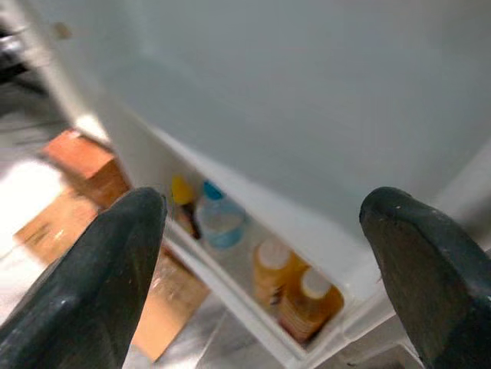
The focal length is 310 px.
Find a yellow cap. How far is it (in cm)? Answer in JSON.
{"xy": [182, 195], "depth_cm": 49.2}
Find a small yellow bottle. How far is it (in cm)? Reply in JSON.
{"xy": [273, 257], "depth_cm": 37.1}
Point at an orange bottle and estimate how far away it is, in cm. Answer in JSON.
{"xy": [311, 301], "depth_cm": 33.1}
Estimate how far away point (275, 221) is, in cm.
22.7
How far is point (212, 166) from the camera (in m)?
0.257
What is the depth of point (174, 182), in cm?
48.6
